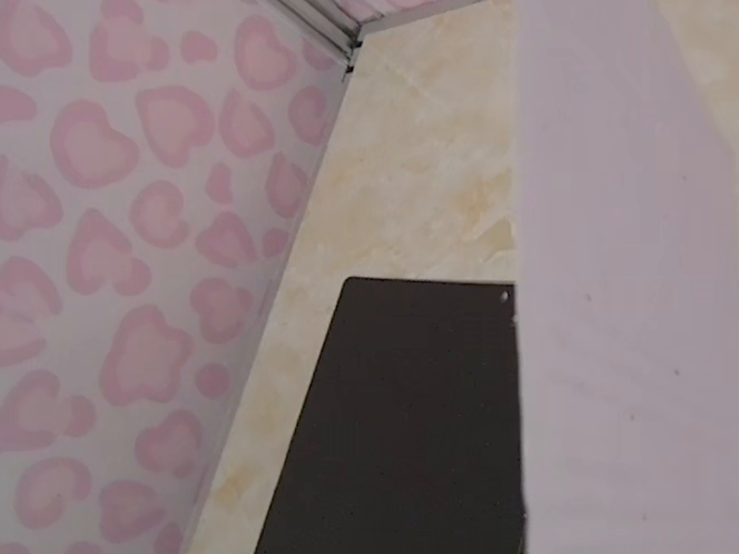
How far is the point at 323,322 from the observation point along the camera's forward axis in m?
0.67

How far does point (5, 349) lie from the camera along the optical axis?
69.7 cm

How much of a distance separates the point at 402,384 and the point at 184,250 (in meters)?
0.32

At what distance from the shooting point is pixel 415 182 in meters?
0.64

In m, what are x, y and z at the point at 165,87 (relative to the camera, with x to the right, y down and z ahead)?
(-0.183, -0.169, 0.767)

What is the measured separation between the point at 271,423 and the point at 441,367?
0.640 feet

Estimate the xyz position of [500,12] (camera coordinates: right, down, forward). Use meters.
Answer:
(0.117, -0.215, 0.636)

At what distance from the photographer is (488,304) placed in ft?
1.71

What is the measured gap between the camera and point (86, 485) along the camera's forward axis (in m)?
0.74

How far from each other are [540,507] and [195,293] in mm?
723

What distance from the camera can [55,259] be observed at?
0.72m

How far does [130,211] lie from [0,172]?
10.5 cm

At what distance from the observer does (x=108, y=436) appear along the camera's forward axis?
29.37 inches

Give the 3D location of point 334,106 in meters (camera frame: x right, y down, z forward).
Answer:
(-0.030, -0.182, 0.876)

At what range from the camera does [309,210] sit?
747mm

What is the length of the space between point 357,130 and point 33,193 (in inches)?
10.89

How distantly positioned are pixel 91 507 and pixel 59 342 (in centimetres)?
14.4

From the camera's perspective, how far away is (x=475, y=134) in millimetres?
602
